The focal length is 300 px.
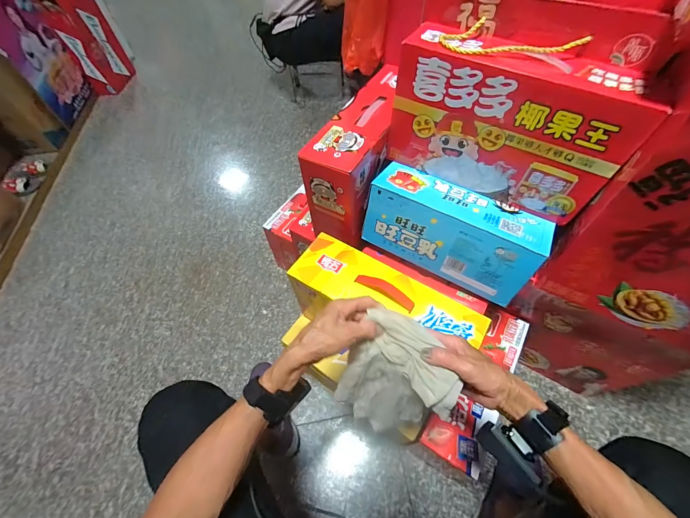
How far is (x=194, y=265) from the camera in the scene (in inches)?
44.73

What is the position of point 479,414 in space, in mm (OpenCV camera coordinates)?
(267, 310, 603)

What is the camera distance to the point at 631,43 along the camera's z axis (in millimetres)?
385

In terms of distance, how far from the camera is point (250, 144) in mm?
1582

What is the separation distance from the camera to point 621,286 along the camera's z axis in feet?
1.622

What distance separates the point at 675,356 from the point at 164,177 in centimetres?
186.1

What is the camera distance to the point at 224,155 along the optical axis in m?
1.554

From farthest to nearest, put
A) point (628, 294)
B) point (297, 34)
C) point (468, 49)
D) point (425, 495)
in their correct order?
point (297, 34) → point (425, 495) → point (628, 294) → point (468, 49)

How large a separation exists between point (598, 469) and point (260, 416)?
35.1 centimetres

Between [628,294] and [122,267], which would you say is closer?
[628,294]

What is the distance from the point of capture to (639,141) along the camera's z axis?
383 mm

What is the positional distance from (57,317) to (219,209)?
671mm

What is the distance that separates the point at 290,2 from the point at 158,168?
1.000 metres

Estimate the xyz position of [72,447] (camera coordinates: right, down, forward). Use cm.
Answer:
(-72.9, 50.4, 81.2)

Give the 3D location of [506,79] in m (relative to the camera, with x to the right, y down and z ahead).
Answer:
(0.218, -0.242, 0.410)

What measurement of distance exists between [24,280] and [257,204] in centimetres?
93.6

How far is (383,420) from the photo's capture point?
0.464 m

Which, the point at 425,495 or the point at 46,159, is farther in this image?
the point at 46,159

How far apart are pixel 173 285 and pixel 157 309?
0.324ft

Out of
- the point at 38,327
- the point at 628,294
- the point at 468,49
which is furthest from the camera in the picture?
the point at 38,327

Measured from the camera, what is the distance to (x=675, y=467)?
0.368 meters

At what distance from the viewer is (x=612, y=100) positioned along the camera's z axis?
369 millimetres

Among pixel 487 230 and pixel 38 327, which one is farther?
pixel 38 327
